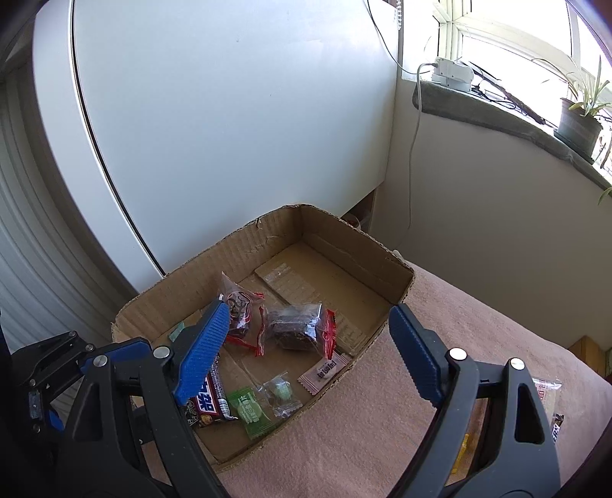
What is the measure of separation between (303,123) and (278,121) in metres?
0.052

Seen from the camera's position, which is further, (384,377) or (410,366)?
(384,377)

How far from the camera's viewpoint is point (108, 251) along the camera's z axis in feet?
0.572

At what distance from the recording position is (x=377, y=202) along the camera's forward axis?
2.342 feet

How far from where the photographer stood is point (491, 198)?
445mm

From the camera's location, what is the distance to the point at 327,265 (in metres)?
0.284

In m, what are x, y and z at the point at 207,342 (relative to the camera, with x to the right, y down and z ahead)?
(-0.040, 0.040, 0.082)

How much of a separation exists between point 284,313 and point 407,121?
0.560 meters

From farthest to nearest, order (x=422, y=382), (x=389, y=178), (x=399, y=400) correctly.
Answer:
1. (x=389, y=178)
2. (x=399, y=400)
3. (x=422, y=382)

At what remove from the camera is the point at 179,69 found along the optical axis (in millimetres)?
155

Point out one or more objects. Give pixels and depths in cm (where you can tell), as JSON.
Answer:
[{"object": "wrapped green candy", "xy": [279, 390], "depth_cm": 16.8}, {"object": "pink sachet", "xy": [325, 369], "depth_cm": 19.1}, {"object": "chocolate bar", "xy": [208, 398], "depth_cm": 15.1}, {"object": "box", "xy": [344, 238], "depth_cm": 25.8}, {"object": "bread bag", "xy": [545, 387]}, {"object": "similar red-edged bag", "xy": [240, 310], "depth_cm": 20.4}]

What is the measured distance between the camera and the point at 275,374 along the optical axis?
0.191m

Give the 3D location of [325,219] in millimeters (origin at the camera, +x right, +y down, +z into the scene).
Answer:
(21, -25, 265)

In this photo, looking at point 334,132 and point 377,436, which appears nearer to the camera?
point 377,436

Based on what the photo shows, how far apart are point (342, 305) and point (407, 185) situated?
494 millimetres

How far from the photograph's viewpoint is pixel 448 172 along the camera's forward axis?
502 mm

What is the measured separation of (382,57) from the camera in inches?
14.81

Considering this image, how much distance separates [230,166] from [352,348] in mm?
245
